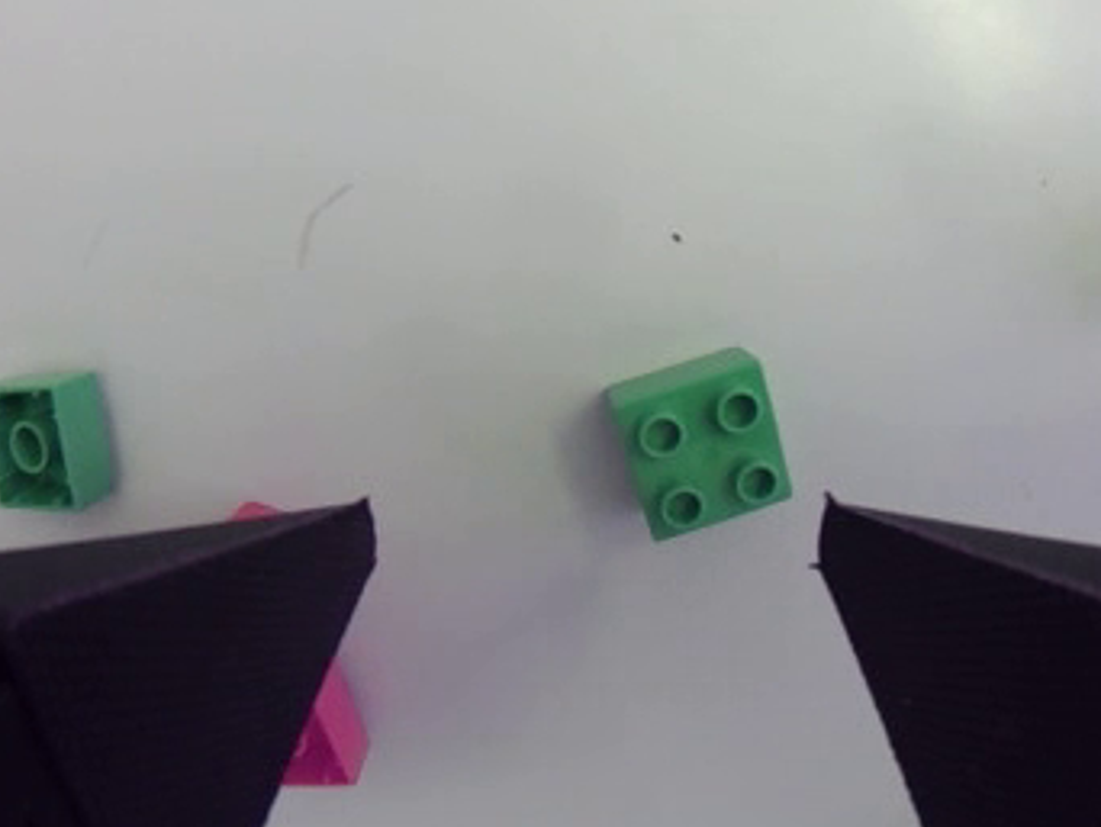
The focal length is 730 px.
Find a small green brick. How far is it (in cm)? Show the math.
Position in the image: (693, 452)
Edge pixels: (628, 466), (775, 417)
Size in pixels = √((775 − 628)² + (466 − 417)²) = 155 px
Real size ≈ 3.2 cm
Depth = focal length × real size ÷ size in pixels = 730 × 3.2 ÷ 155 = 15.1 cm
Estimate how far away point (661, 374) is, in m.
0.158
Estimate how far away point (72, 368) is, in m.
0.158
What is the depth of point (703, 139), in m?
0.156
